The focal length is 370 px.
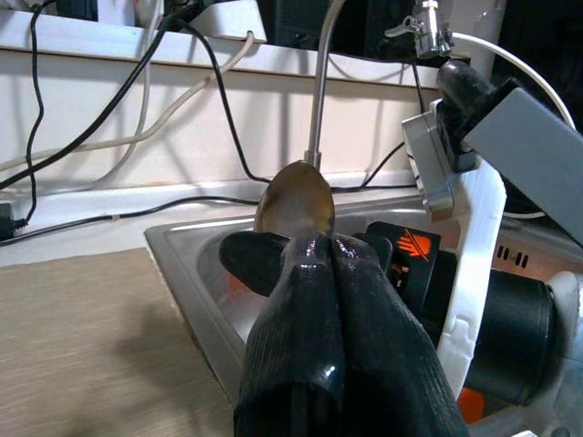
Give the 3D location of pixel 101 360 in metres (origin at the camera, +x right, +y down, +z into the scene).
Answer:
(-0.129, 0.097, 0.243)

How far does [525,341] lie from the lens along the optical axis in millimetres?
117

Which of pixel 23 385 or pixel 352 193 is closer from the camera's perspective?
pixel 23 385

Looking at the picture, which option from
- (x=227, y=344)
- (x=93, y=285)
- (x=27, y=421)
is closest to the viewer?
(x=27, y=421)

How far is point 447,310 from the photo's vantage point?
11.4 cm

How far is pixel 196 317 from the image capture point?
29.6cm

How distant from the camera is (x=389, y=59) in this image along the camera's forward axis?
0.65 m

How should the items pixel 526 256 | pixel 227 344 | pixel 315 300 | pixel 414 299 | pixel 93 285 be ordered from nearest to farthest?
pixel 315 300 → pixel 414 299 → pixel 227 344 → pixel 93 285 → pixel 526 256

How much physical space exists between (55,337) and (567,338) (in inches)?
11.86

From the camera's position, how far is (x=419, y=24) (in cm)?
36.8

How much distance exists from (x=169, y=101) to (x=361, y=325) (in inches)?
20.05

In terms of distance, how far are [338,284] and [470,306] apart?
2.51 inches

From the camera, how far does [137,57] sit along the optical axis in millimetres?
437

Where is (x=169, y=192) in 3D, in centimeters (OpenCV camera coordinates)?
(-18.4, -3.5, 54.1)

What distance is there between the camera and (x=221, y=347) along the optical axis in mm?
261

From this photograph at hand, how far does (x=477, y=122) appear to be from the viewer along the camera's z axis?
104 millimetres

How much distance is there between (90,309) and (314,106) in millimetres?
406

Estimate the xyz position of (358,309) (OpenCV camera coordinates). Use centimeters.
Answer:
(1.1, 1.6, 6.5)

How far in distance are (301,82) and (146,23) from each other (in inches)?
9.61

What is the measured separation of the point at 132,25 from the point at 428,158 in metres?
0.48

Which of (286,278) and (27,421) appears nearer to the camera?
(286,278)

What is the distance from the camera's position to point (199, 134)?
541 millimetres

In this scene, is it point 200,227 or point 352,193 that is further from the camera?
point 352,193
